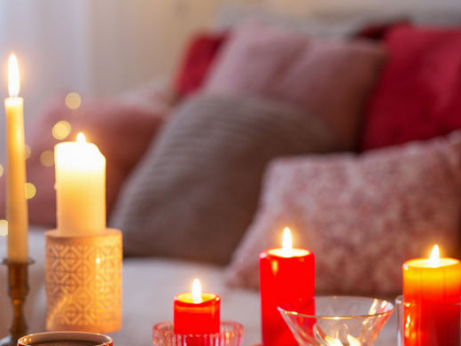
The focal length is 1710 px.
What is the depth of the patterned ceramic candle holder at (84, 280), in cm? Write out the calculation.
Edges: (107, 228), (107, 332)
Actual size ≈ 11.5 cm
Size in the image = 332 - 228 = 104 px
Depth = focal length · actual size / size in the image = 1710 · 11.5 / 104 = 189.1 cm
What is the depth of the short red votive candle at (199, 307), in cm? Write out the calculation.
Edges: (196, 279), (196, 334)
Actual size ≈ 5.9 cm
Size in the image = 334 - 279 = 55 px
Depth = focal length · actual size / size in the image = 1710 · 5.9 / 55 = 183.4 cm
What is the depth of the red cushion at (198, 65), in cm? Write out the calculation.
Edges: (214, 32), (178, 99)
Actual size ≈ 15.4 cm
Size in the image = √((214 - 178)² + (99 - 32)²) = 76 px
Depth = focal length · actual size / size in the image = 1710 · 15.4 / 76 = 346.5 cm
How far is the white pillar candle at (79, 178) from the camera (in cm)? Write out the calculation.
Edges: (79, 132), (81, 235)
Actual size ≈ 11.4 cm
Size in the image = √((81 - 79)² + (235 - 132)²) = 103 px
Depth = focal length · actual size / size in the image = 1710 · 11.4 / 103 = 189.3 cm
